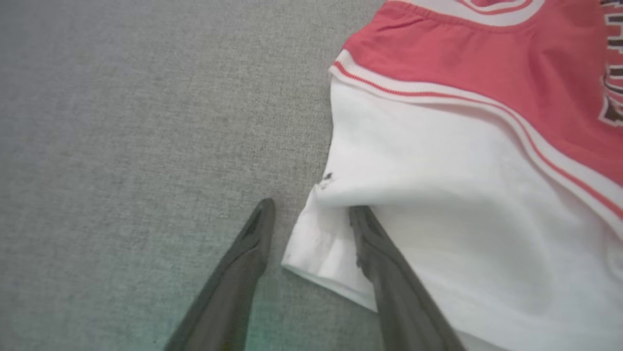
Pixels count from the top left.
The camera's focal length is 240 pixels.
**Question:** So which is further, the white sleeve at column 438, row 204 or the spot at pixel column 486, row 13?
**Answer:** spot at pixel column 486, row 13

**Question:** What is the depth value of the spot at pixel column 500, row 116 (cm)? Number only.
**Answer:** 10.5

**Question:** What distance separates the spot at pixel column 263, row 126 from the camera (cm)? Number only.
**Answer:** 11.2

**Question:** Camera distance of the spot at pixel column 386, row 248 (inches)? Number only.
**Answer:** 3.1

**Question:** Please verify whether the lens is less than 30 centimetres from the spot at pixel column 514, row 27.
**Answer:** Yes

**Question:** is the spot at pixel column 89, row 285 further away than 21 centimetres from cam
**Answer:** No

